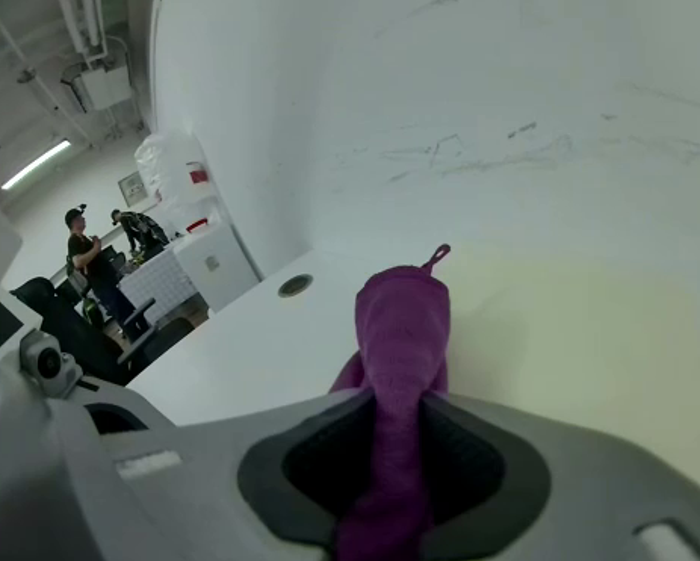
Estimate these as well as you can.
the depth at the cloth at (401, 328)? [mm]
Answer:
Approx. 108 millimetres
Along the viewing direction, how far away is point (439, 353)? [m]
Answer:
Approx. 0.106 metres
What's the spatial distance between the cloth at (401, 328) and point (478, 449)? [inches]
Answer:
Approx. 2.5 inches
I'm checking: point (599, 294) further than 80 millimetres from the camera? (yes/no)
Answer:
Yes
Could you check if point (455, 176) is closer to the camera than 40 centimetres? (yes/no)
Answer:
Yes
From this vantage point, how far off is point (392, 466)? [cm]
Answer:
Approx. 8.5 centimetres
